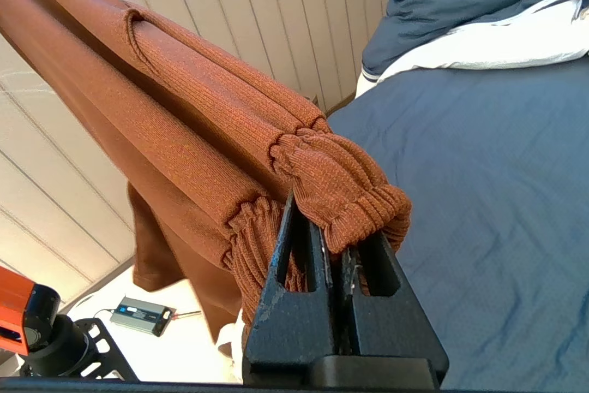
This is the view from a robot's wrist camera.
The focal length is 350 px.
[INFO] width across the small grey box: 0.11 m
[INFO] the small grey box camera range: 1.31 m
